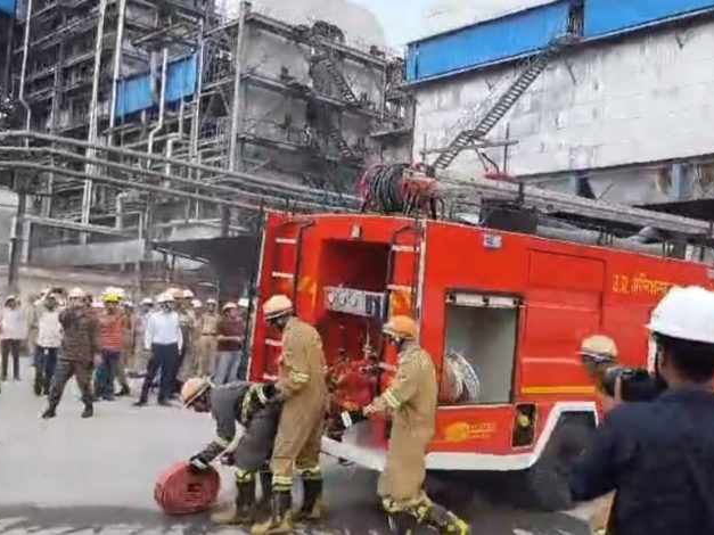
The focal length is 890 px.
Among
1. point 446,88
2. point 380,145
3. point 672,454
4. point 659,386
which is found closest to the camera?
point 672,454

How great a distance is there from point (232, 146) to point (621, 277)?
27014 millimetres

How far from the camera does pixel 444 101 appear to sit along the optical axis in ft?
88.7

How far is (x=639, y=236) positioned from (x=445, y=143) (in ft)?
59.7

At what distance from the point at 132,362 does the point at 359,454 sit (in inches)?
454

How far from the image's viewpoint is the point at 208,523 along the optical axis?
260 inches

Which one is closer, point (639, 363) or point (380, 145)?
point (639, 363)

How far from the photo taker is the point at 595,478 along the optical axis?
2.39 meters

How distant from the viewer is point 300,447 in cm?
640

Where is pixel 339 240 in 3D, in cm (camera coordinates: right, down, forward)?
(-14, -22, 725)

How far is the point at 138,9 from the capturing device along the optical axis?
3928 centimetres

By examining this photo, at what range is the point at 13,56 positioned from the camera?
44.2 metres

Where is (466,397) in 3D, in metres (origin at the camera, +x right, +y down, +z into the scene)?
(0.82, 0.97, 6.62)

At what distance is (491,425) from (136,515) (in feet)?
9.13

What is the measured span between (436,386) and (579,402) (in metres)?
1.92

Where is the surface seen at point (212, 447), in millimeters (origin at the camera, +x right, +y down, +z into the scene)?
(-1083, 1352, 6637)

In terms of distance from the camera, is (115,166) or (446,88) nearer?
(115,166)

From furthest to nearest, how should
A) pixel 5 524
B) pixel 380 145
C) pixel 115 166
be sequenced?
pixel 380 145
pixel 115 166
pixel 5 524

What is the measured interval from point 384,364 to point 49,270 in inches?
785

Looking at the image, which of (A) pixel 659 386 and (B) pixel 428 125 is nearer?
(A) pixel 659 386

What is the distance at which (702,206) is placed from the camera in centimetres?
2013

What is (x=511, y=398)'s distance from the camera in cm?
687

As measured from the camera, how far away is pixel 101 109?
40.0m
